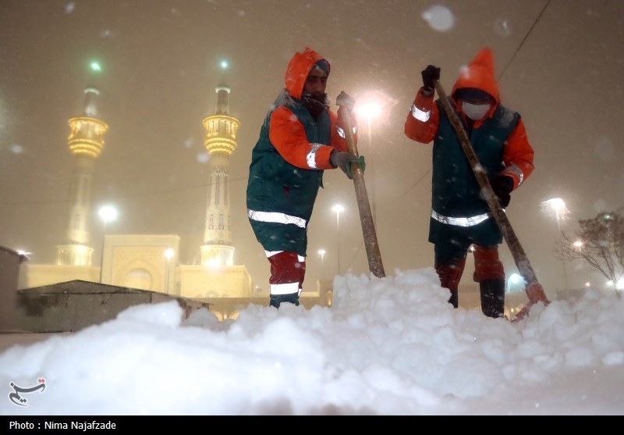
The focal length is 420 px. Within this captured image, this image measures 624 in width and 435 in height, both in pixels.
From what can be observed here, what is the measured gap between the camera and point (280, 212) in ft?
10.8

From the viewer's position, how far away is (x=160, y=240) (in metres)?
40.6

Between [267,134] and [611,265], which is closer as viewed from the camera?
[267,134]

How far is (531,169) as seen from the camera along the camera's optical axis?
11.7 ft

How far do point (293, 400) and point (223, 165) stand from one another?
48.8 meters

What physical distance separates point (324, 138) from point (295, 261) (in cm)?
123

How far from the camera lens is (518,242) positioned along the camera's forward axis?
10.3ft

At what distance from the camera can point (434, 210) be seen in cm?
380

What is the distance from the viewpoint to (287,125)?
3258 millimetres

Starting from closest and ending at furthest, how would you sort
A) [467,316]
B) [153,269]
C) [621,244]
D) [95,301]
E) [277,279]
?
[467,316]
[277,279]
[95,301]
[621,244]
[153,269]

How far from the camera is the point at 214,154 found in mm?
48875

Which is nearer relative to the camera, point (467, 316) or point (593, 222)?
point (467, 316)

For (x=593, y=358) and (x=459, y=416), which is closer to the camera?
(x=459, y=416)

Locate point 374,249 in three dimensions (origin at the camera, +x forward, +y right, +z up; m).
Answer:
(3.33, 0.49, -0.25)

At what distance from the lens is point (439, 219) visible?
374 centimetres

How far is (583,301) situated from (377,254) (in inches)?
57.0

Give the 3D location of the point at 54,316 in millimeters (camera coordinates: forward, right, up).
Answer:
(7496, -4540, -1750)

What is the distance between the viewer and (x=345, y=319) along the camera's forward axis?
193 cm

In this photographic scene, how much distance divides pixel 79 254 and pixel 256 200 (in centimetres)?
5214

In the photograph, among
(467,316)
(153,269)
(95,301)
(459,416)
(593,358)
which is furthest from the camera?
(153,269)

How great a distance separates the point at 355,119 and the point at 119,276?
40.6 metres

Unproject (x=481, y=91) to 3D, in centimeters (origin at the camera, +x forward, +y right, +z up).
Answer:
(361, 144, 107)

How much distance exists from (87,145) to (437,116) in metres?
55.7
